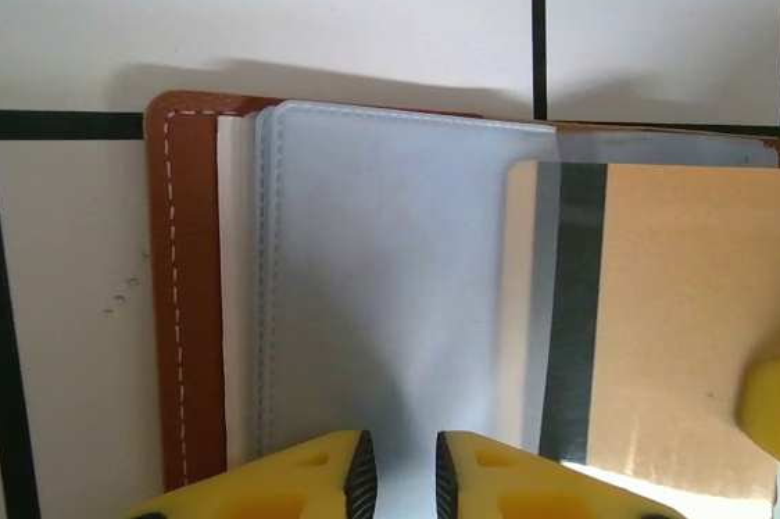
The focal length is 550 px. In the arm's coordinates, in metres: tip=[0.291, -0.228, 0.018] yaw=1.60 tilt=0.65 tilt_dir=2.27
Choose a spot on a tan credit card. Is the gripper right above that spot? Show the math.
Tan credit card: at (675, 308)
Where the gripper would land: (401, 454)
Offset right in the image: about 0.047 m
Offset up in the image: about 0.024 m
Image right, in the arm's axes = (cos(yaw), sin(yaw)) = (cos(1.60), sin(1.60)) = (-0.029, 1.000)
Image up, in the arm's axes = (-sin(yaw), cos(yaw)) = (-1.000, -0.029)
Move = offset right * image right + offset up * image up = 0.047 * (-0.029, 1.000) + 0.024 * (-1.000, -0.029) = (-0.025, 0.046) m
New position = tip + move = (0.291, -0.228) + (-0.025, 0.046) = (0.266, -0.182) m
Length of the move = sqrt((-0.025)^2 + 0.046^2) = 0.052 m
Lined up (within 0.02 m)? 0.052 >= 0.02, so no
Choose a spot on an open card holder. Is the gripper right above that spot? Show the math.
Open card holder: at (188, 296)
Where the gripper would land: (401, 454)
Offset right in the image: about -0.033 m
Offset up in the image: about 0.030 m
Image right, in the arm's axes = (cos(yaw), sin(yaw)) = (cos(1.60), sin(1.60)) = (-0.029, 1.000)
Image up, in the arm's axes = (-sin(yaw), cos(yaw)) = (-1.000, -0.029)
Move = offset right * image right + offset up * image up = -0.033 * (-0.029, 1.000) + 0.030 * (-1.000, -0.029) = (-0.029, -0.034) m
New position = tip + move = (0.291, -0.228) + (-0.029, -0.034) = (0.262, -0.262) m
Length of the move = sqrt((-0.029)^2 + (-0.034)^2) = 0.045 m
Lined up (within 0.02 m)? 0.045 >= 0.02, so no
